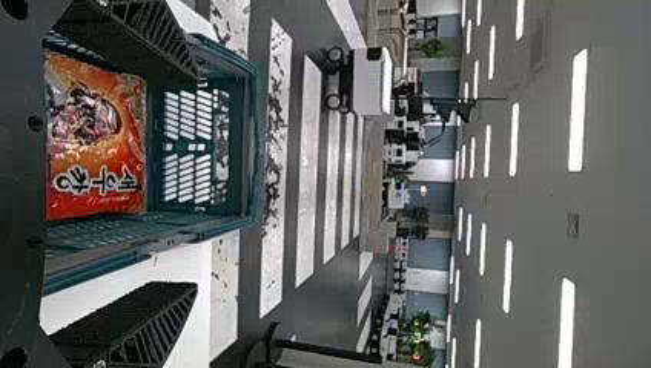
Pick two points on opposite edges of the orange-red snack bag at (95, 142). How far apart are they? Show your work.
Physical span ~ 15.2 cm
Opposite edges: (95, 66), (95, 213)
Span in pixels = 213 - 66 = 147 px
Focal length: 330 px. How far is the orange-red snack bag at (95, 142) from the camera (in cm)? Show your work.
Distance from the camera = focal length * physical span / span in pixels = 330 * 15.2 / 147 = 34.1 cm
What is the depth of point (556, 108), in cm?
406.2
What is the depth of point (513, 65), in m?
6.12
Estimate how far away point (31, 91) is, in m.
0.12
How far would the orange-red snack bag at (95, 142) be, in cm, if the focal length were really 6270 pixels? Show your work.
Distance from the camera = focal length * physical span / span in pixels = 6270 * 15.2 / 147 = 648.3 cm
